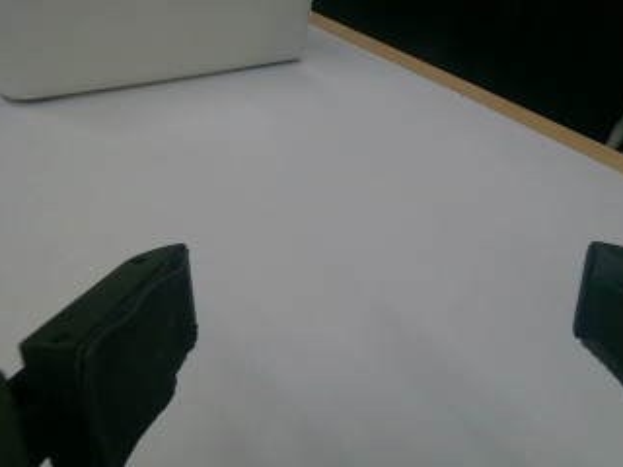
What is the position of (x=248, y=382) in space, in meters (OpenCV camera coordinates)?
(-0.025, 0.059, 0.171)

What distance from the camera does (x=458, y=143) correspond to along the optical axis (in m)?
0.344

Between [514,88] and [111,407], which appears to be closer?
[111,407]

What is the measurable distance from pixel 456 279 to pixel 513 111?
12.59 inches

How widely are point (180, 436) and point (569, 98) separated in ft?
6.282

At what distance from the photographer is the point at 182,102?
341 millimetres

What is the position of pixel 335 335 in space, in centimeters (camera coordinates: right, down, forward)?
(1.1, 4.6, 19.2)

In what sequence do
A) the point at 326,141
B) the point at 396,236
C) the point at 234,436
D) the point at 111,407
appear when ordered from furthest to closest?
the point at 326,141 > the point at 396,236 > the point at 234,436 > the point at 111,407

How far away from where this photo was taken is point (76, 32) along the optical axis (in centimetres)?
30.1

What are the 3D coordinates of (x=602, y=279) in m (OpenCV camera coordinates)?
(0.058, 0.009, 0.080)

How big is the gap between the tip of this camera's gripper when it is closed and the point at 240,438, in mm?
92

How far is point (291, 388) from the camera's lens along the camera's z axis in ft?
0.562

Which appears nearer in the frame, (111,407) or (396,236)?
(111,407)

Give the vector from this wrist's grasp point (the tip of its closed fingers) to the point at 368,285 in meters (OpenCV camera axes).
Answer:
(0.012, 0.020, 0.105)

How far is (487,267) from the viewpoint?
0.771ft

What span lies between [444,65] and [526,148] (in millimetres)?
1297

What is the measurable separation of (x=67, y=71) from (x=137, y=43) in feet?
0.172

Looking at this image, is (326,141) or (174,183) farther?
(326,141)

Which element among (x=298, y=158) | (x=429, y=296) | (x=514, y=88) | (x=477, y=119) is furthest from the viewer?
(x=514, y=88)

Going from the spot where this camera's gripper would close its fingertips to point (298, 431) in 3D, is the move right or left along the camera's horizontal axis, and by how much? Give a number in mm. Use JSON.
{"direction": "left", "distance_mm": 23}

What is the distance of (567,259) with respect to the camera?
24.7 cm

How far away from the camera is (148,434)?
153 mm

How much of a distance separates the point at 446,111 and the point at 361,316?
266 mm

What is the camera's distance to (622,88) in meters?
1.455

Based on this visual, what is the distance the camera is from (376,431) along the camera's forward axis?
16.1 cm

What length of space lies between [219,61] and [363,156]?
0.546ft

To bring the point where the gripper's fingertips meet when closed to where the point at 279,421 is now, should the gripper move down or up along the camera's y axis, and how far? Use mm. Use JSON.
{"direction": "down", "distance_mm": 64}
